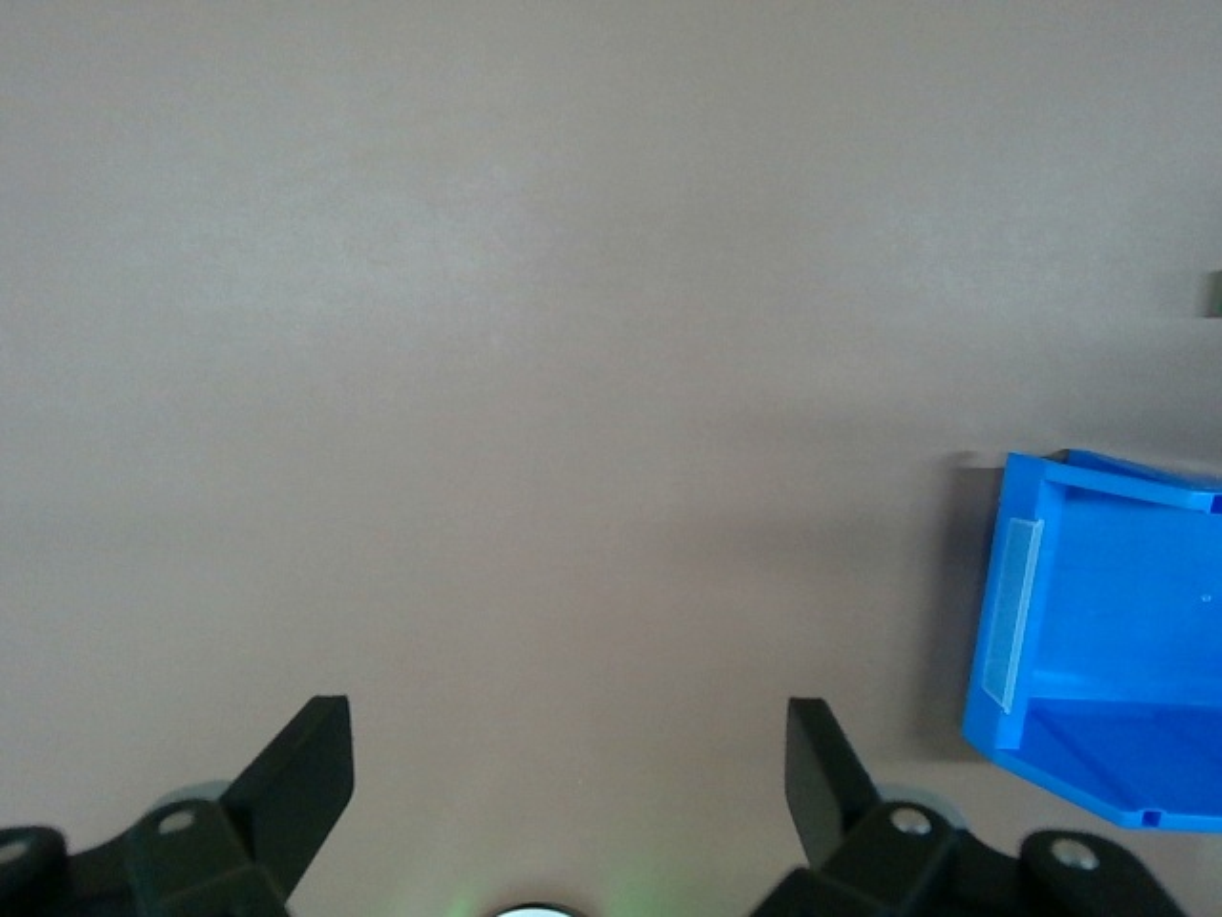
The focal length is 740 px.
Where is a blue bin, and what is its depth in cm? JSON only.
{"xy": [1096, 669], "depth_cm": 63.6}
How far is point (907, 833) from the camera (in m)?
0.102
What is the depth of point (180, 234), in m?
0.583
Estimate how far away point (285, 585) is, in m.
0.636
